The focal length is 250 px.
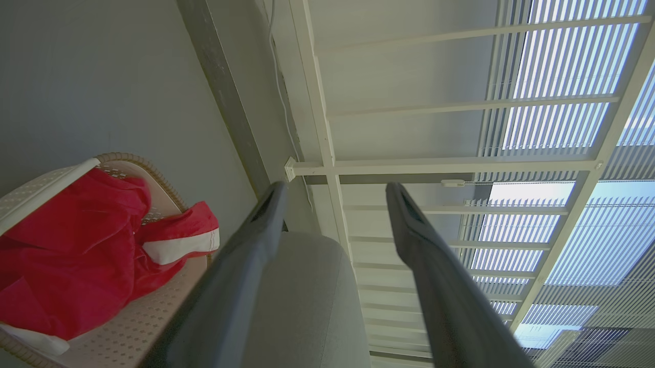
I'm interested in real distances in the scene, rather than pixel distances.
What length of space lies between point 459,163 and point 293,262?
60.5cm

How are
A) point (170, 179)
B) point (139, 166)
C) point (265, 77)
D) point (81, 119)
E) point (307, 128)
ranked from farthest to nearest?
point (307, 128) → point (265, 77) → point (170, 179) → point (81, 119) → point (139, 166)

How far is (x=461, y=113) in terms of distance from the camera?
3.118ft

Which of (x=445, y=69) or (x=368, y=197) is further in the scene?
(x=368, y=197)

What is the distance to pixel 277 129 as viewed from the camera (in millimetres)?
885

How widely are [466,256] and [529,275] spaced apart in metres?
0.25

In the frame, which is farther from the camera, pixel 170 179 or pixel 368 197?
pixel 368 197

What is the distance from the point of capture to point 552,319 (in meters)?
1.40

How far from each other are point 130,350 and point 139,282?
9.6cm

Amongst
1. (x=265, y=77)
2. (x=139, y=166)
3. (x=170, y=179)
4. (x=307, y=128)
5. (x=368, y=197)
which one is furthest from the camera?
(x=368, y=197)

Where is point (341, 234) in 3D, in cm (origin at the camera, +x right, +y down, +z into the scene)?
(6.6, 26.6, 109.7)

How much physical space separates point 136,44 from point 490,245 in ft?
4.35

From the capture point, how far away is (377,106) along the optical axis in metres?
1.00

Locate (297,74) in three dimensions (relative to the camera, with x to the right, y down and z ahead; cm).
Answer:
(-11.1, -38.5, 95.8)

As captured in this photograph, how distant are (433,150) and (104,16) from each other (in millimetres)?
1085

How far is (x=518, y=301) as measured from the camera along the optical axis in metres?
1.09

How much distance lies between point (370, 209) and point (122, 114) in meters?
0.83

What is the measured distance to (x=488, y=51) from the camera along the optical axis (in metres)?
0.81

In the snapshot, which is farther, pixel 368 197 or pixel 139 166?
pixel 368 197

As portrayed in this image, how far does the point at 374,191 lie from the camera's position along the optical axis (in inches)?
46.55

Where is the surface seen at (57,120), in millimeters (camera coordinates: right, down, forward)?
(-397, -80, 347)

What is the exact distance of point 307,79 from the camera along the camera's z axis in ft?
2.42

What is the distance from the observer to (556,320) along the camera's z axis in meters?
1.40
